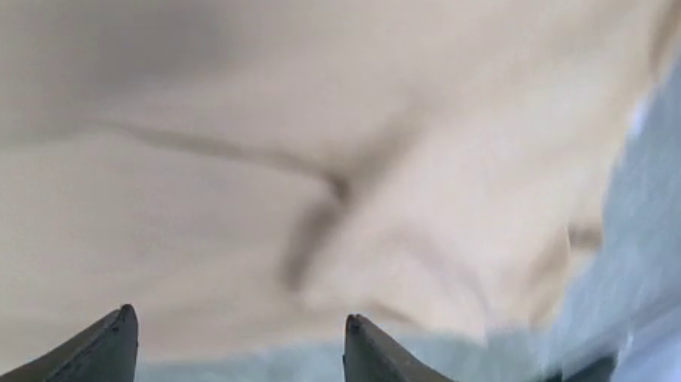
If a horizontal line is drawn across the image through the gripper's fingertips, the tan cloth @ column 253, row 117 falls above it.
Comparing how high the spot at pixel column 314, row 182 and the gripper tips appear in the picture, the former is higher.
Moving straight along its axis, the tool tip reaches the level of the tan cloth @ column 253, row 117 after 0.105 m.
